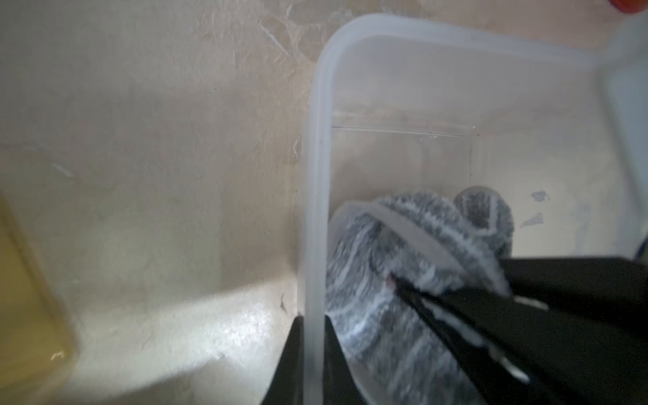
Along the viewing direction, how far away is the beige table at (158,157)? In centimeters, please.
~11.1 centimetres
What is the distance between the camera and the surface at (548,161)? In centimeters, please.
~17.5 centimetres
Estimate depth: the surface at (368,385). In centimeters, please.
~10.5 centimetres
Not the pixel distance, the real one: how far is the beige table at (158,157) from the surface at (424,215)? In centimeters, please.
~12.9 centimetres
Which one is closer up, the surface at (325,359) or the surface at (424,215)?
the surface at (325,359)
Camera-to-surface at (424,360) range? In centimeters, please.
~10.0 centimetres
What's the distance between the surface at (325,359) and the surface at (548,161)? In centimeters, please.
~21.9 centimetres
